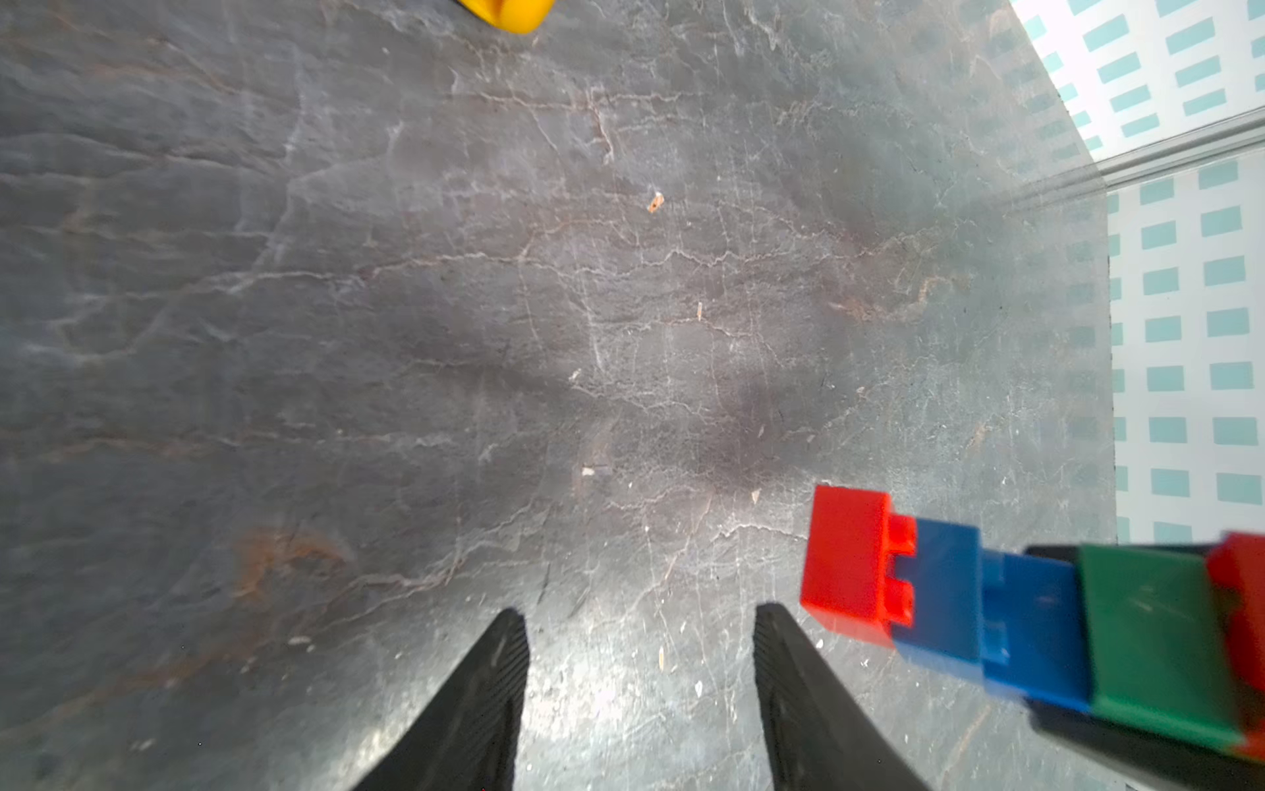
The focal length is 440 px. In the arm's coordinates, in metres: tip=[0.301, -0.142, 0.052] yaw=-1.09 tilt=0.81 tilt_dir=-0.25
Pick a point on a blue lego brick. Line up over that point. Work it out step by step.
Blue lego brick: pixel (1034, 649)
Going straight down, the gripper lands at: (555, 583)
Offset right in the picture ≈ 0.084 m
Offset up in the picture ≈ -0.008 m
Picture right, in the arm's axes = (cos(yaw), sin(yaw)) = (cos(-1.09), sin(-1.09)) = (0.462, -0.887)
Picture up, in the arm's axes = (-sin(yaw), cos(yaw)) = (0.887, 0.462)
Move = offset right * picture right + offset up * picture up = 0.084 * (0.462, -0.887) + (-0.008) * (0.887, 0.462) = (0.032, -0.078) m
Target = tip + move = (0.301, -0.142) + (0.032, -0.078) = (0.333, -0.220) m
Length of the move = sqrt(0.032^2 + (-0.078)^2) = 0.084 m
Lined up before the move (within 0.02 m)? 0.084 >= 0.02, so no
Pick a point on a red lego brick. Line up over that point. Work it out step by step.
Red lego brick: pixel (854, 597)
Going straight down, the gripper lands at: (555, 583)
Offset right in the picture ≈ 0.052 m
Offset up in the picture ≈ 0.003 m
Picture right, in the arm's axes = (cos(yaw), sin(yaw)) = (cos(-1.09), sin(-1.09)) = (0.462, -0.887)
Picture up, in the arm's axes = (-sin(yaw), cos(yaw)) = (0.887, 0.462)
Move = offset right * picture right + offset up * picture up = 0.052 * (0.462, -0.887) + 0.003 * (0.887, 0.462) = (0.027, -0.045) m
Target = tip + move = (0.301, -0.142) + (0.027, -0.045) = (0.328, -0.187) m
Length of the move = sqrt(0.027^2 + (-0.045)^2) = 0.052 m
Lined up before the move (within 0.02 m)? 0.052 >= 0.02, so no
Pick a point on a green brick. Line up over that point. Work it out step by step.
Green brick: pixel (1157, 646)
Going straight down, the gripper lands at: (555, 583)
Offset right in the picture ≈ 0.086 m
Offset up in the picture ≈ -0.001 m
Picture right, in the arm's axes = (cos(yaw), sin(yaw)) = (cos(-1.09), sin(-1.09)) = (0.462, -0.887)
Picture up, in the arm's axes = (-sin(yaw), cos(yaw)) = (0.887, 0.462)
Move = offset right * picture right + offset up * picture up = 0.086 * (0.462, -0.887) + (-0.001) * (0.887, 0.462) = (0.039, -0.077) m
Target = tip + move = (0.301, -0.142) + (0.039, -0.077) = (0.340, -0.219) m
Length of the move = sqrt(0.039^2 + (-0.077)^2) = 0.086 m
Lined up before the move (within 0.02 m)? 0.086 >= 0.02, so no
